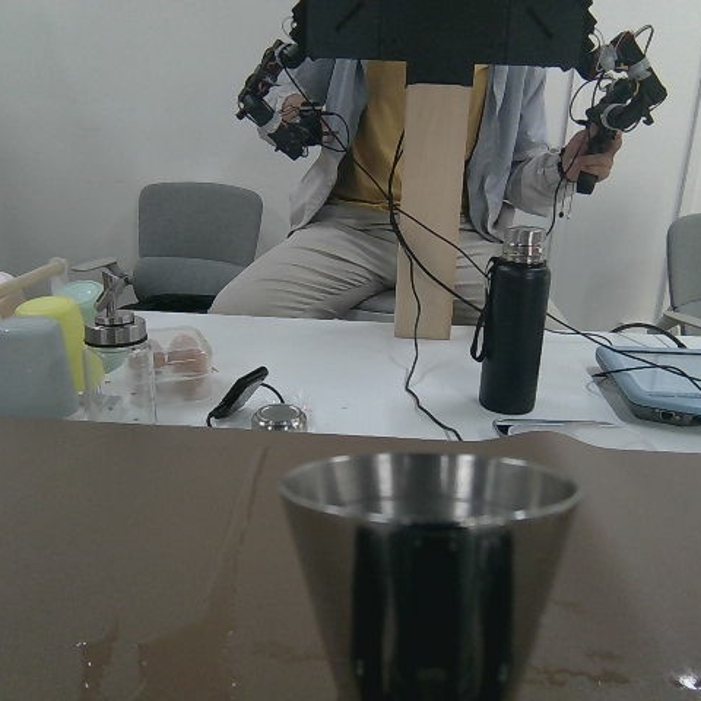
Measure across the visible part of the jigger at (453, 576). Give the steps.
Physical size ≈ 8.2 cm
Edge pixels: (305, 576), (552, 576)
Size in pixels = 552 − 305 = 247 px
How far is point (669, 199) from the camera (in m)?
2.377
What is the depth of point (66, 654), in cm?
30.7
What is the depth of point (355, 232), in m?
1.465
